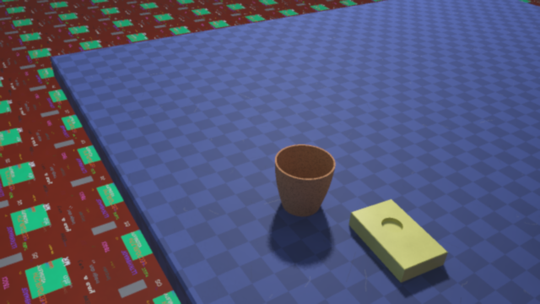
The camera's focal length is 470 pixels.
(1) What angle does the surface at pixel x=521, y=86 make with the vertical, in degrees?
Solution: 90 degrees
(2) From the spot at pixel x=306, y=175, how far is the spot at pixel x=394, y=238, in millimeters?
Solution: 93 mm
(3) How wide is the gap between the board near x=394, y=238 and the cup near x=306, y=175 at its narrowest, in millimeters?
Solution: 24 mm
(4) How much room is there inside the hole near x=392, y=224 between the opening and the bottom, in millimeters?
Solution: 3 mm
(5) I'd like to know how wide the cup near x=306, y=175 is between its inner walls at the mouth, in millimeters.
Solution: 45 mm
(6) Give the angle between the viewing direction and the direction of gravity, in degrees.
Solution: 56 degrees
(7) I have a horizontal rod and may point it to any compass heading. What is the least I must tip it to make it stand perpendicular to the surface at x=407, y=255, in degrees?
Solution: 90 degrees
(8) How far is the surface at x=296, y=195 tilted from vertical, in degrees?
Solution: 9 degrees
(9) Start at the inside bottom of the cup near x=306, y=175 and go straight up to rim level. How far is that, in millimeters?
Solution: 38 mm
